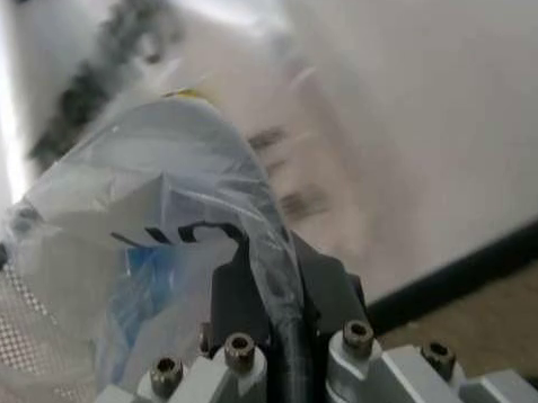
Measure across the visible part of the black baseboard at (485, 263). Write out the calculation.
True span: about 4.0 cm
Edges: (478, 250), (493, 279)
Span in pixels = sqrt((493 - 478)^2 + (279 - 250)^2) = 33 px
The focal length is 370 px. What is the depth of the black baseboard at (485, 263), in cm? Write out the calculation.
Depth = focal length * true span / span in pixels = 370 * 4.0 / 33 = 44.8 cm
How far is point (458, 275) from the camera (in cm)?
45.9
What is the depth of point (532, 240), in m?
0.422
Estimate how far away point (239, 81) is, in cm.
31.3
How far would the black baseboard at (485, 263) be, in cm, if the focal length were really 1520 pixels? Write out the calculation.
Depth = focal length * true span / span in pixels = 1520 * 4.0 / 33 = 184.2 cm
